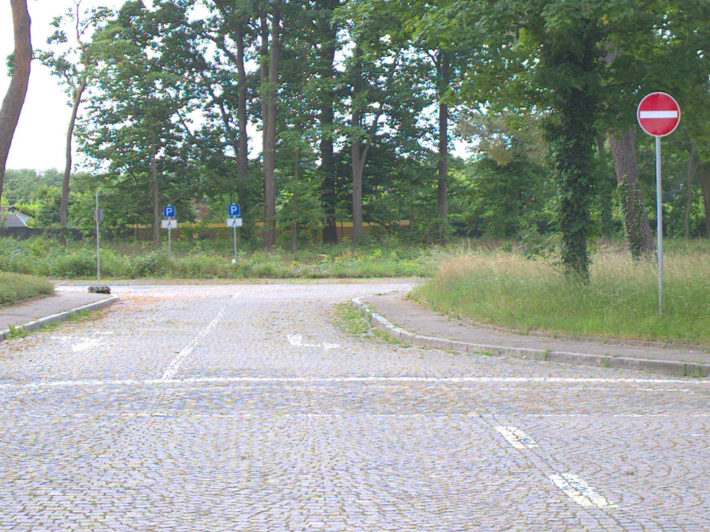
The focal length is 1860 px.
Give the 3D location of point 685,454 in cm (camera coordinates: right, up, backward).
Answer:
(229, -129, -1289)

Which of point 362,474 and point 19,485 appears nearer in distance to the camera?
point 19,485

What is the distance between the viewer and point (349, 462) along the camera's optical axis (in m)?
12.2

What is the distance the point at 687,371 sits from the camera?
2180 cm

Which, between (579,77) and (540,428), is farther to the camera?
(579,77)

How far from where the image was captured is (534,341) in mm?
25764

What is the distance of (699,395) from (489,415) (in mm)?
3304

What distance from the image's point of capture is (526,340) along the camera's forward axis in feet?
85.2

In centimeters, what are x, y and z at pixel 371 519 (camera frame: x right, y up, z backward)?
(9, -132, -974)

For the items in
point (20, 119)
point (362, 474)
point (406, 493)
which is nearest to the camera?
point (406, 493)

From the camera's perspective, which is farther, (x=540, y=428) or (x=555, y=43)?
(x=555, y=43)

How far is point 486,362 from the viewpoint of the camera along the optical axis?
2272 cm

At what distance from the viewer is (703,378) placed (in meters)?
20.7

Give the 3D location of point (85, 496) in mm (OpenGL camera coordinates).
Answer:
(-1524, -1296, -10533)

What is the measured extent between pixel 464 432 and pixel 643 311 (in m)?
11.8

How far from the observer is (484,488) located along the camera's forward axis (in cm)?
1114

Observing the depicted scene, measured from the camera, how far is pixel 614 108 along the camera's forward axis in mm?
30253

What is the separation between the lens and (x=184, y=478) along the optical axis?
37.7ft

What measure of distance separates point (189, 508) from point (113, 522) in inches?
24.0

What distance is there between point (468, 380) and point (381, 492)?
8755 millimetres

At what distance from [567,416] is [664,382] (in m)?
4.25

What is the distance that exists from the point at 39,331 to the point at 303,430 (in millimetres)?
16257

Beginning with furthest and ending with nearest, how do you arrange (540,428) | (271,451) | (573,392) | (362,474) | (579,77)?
(579,77) → (573,392) → (540,428) → (271,451) → (362,474)
